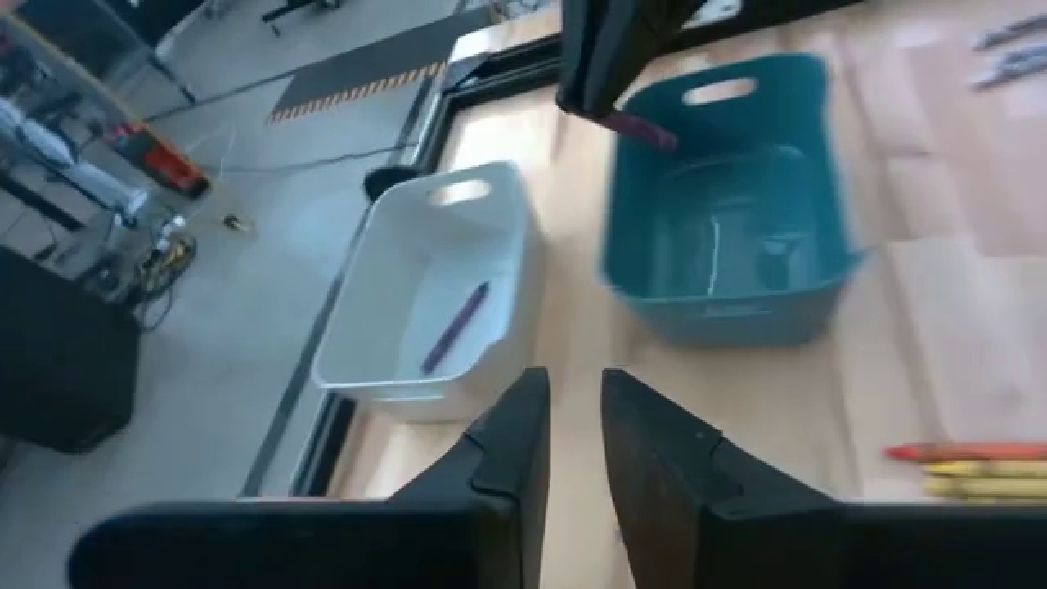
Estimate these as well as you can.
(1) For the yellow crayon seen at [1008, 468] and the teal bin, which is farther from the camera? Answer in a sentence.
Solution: I'd go with the teal bin.
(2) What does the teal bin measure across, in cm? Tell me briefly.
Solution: Best guess: 15.4 cm.
